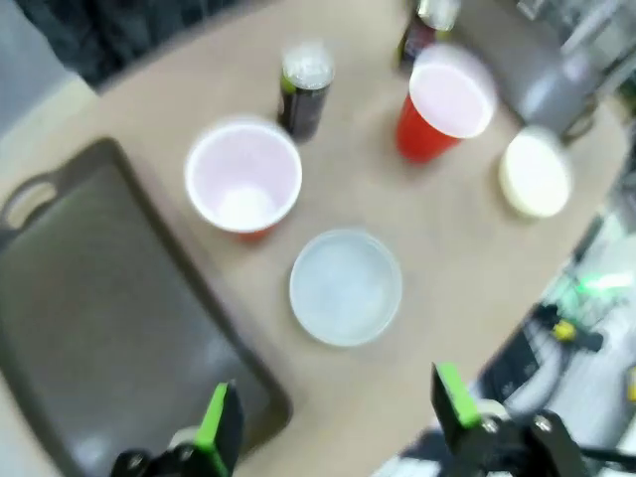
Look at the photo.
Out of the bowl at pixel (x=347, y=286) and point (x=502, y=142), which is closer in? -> Between point (x=502, y=142) and the bowl at pixel (x=347, y=286), the nearer to the camera turns out to be the bowl at pixel (x=347, y=286).
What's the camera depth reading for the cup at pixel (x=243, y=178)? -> The picture puts the cup at pixel (x=243, y=178) at a depth of 0.384 m.
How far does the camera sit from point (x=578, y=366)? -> Point (x=578, y=366) appears at a camera distance of 0.593 m.
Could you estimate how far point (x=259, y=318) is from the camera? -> Relative to the camera, point (x=259, y=318) sits at a depth of 0.375 m.
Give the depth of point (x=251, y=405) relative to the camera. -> The camera sees point (x=251, y=405) at a depth of 0.352 m.
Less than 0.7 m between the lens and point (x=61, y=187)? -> yes
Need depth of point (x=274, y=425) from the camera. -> In this image, the depth of point (x=274, y=425) is roughly 0.335 m.
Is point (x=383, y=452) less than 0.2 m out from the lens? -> no
